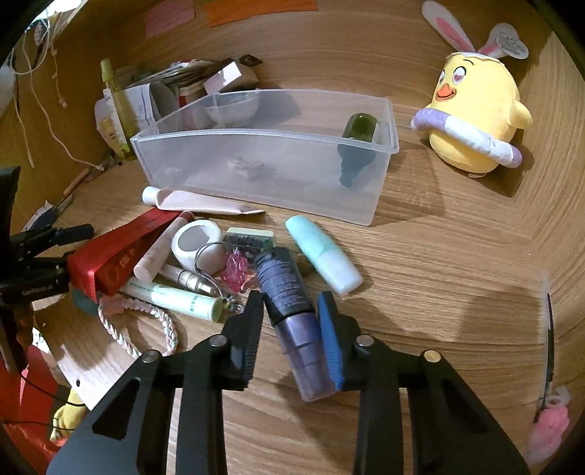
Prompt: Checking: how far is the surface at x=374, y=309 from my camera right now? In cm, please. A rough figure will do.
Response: around 13 centimeters

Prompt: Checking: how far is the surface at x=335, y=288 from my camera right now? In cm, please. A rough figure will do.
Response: around 13 centimeters

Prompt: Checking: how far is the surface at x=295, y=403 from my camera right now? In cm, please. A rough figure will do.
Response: around 10 centimeters

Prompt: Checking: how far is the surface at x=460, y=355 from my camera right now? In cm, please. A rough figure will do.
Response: around 10 centimeters

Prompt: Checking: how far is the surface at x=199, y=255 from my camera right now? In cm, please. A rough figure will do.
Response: around 14 centimeters

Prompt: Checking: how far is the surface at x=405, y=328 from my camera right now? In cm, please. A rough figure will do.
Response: around 12 centimeters

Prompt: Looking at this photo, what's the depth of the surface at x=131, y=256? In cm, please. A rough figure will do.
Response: around 14 centimeters

